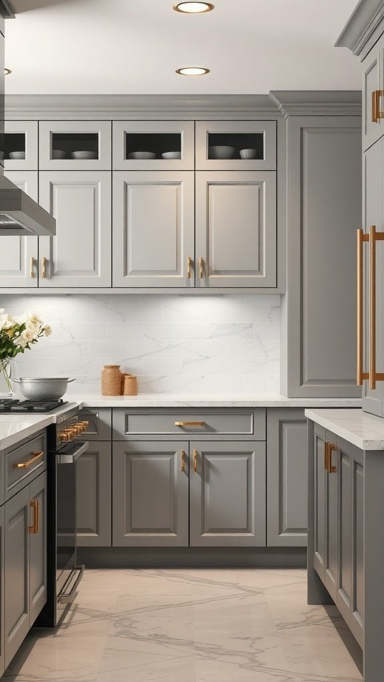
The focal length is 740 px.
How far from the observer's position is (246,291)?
438 cm

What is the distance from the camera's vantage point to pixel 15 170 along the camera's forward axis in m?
4.35

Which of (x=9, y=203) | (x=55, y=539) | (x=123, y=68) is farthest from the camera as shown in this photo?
(x=123, y=68)

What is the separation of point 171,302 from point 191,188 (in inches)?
30.3

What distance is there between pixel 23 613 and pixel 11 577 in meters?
0.29

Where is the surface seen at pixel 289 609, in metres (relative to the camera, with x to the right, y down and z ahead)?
(0.46, 1.26, 3.46)

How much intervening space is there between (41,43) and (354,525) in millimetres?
2549

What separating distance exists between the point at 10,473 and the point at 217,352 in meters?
2.38

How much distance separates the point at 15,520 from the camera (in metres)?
2.62

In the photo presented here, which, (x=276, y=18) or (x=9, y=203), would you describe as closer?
(x=9, y=203)

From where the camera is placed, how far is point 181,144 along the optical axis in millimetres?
4375

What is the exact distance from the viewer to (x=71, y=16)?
3.15 meters

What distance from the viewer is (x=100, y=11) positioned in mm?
3117

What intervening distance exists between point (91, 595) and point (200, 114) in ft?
9.02

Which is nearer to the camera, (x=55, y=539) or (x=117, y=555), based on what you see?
(x=55, y=539)

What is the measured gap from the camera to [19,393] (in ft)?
14.9

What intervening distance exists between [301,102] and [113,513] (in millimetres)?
2572

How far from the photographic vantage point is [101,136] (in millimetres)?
4363

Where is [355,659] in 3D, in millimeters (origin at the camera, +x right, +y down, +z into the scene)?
(643, 1252, 2898)

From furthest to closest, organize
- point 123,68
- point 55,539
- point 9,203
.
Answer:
point 123,68 > point 55,539 > point 9,203

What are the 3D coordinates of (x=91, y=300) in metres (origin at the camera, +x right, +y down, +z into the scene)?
(-0.64, -0.26, 4.73)

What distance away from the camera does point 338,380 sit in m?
4.30

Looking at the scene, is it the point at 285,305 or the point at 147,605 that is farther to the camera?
the point at 285,305
